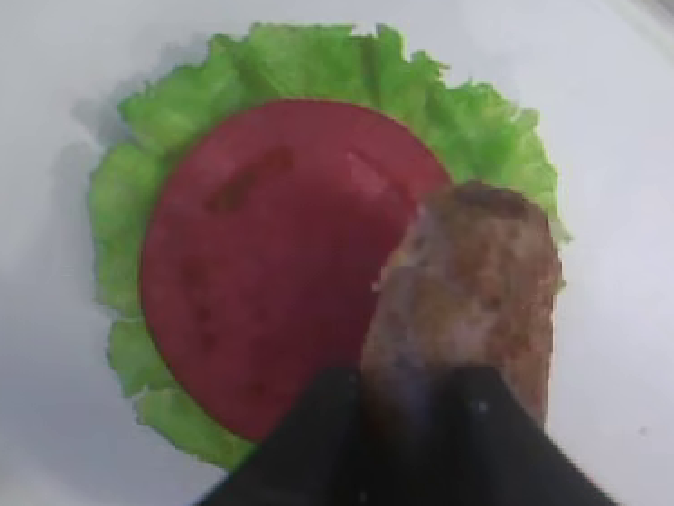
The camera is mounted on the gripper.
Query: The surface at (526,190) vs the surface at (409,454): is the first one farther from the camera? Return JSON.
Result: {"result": true}
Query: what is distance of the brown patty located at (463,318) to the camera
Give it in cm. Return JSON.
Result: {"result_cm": 11.6}
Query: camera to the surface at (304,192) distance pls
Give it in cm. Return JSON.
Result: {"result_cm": 21.0}
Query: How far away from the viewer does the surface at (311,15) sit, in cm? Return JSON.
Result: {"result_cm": 23.9}
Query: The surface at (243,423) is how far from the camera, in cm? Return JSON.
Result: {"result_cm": 21.2}
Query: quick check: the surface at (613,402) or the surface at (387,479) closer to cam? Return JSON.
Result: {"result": "surface at (387,479)"}
